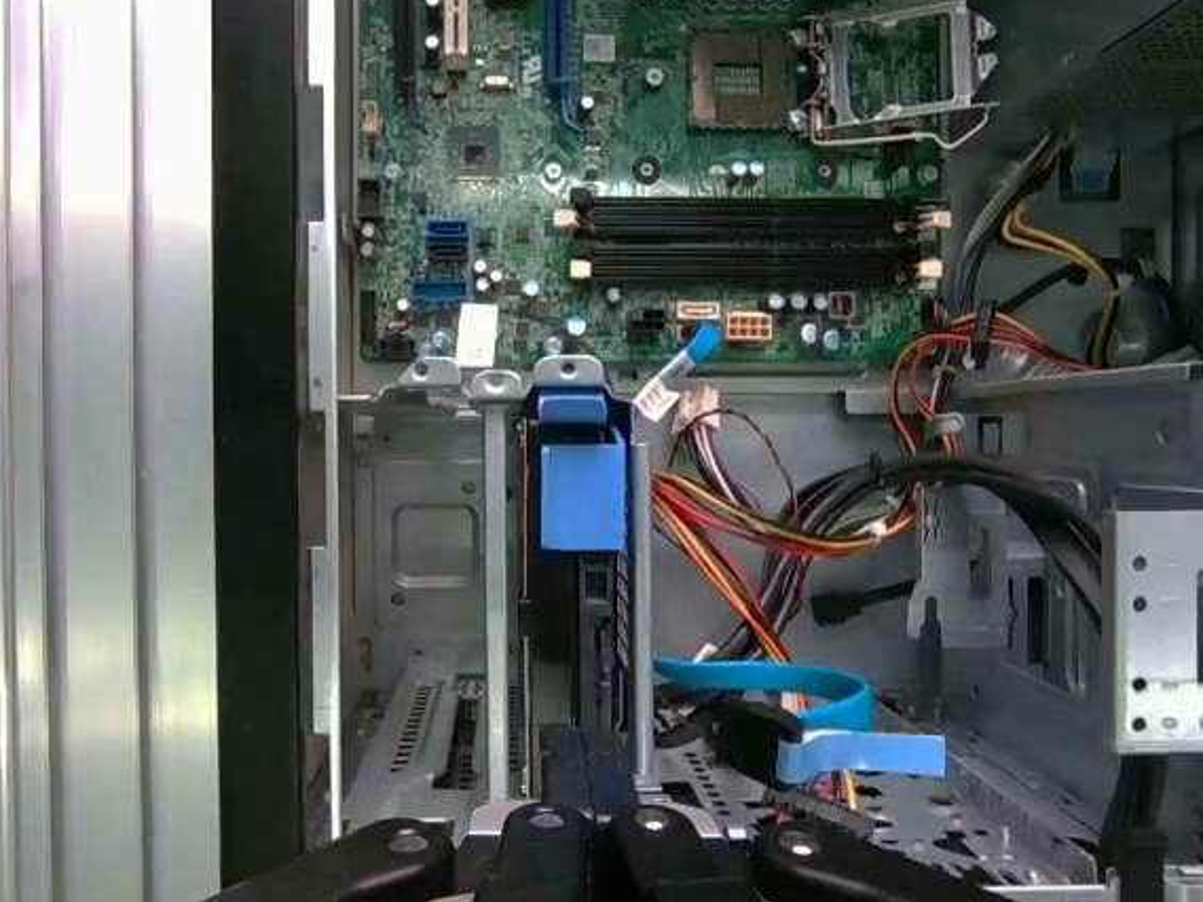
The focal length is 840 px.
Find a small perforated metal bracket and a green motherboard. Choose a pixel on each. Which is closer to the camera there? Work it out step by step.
Small perforated metal bracket: pixel (1153, 556), depth: about 20.7 cm
Green motherboard: pixel (618, 94), depth: about 35.0 cm
Depths: 20.7 < 35.0
Answer: small perforated metal bracket
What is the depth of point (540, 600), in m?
0.21
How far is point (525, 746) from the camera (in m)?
0.21
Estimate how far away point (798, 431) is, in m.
0.36
